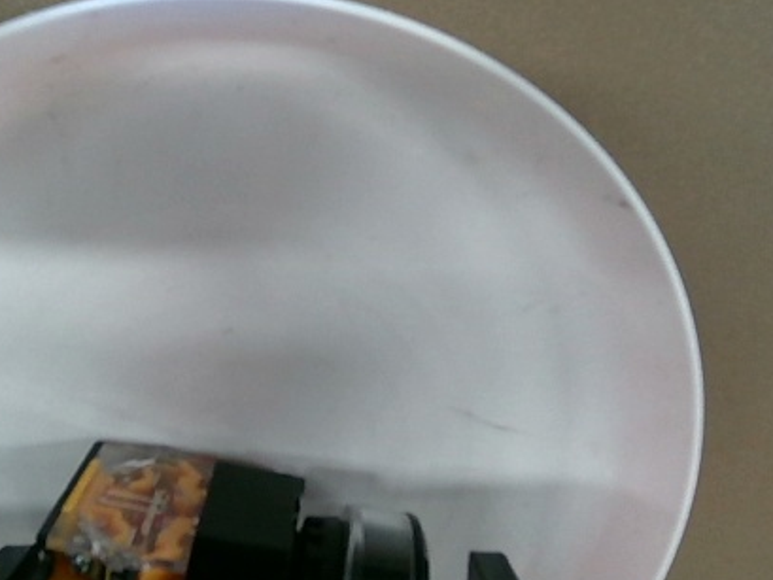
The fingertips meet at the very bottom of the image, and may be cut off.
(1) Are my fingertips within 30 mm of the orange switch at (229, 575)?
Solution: No
